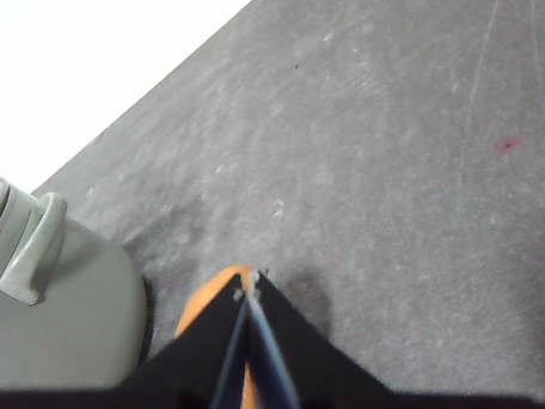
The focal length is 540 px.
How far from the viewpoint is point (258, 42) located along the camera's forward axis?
0.614m

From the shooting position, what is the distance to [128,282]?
38.4cm

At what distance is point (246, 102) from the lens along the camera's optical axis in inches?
21.02

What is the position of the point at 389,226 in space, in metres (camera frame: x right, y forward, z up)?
(0.063, 0.294, -0.012)

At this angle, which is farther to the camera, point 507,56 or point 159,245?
point 159,245

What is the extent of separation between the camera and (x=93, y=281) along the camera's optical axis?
354mm

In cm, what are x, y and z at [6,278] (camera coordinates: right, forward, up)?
(-15.0, 30.0, -4.1)

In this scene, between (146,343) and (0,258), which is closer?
(0,258)

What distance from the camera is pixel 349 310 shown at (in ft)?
0.914

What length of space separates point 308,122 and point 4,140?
70.0cm

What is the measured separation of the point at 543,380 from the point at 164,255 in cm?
32.2

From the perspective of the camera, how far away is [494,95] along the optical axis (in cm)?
29.7

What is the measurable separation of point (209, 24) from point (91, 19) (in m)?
0.173

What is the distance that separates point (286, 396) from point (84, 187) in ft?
2.400

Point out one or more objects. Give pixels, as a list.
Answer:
- potato (201, 298)

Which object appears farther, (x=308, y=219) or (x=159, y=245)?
(x=159, y=245)

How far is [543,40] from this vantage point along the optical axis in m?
0.295

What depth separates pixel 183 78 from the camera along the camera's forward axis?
29.27 inches
